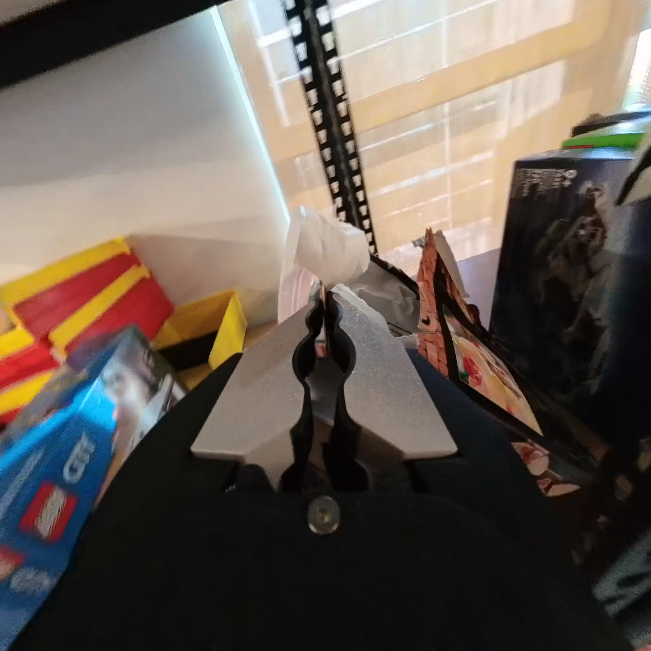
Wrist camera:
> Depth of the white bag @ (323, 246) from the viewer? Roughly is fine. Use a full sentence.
The depth of the white bag @ (323, 246) is 14 cm.
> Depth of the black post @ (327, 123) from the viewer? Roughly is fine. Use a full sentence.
The depth of the black post @ (327, 123) is 51 cm.
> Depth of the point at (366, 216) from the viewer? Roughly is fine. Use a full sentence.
The depth of the point at (366, 216) is 60 cm.
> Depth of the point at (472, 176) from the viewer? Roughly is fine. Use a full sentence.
The depth of the point at (472, 176) is 60 cm.
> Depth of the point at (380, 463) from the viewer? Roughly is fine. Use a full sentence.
The depth of the point at (380, 463) is 7 cm.
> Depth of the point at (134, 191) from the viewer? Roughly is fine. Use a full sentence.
The depth of the point at (134, 191) is 56 cm.
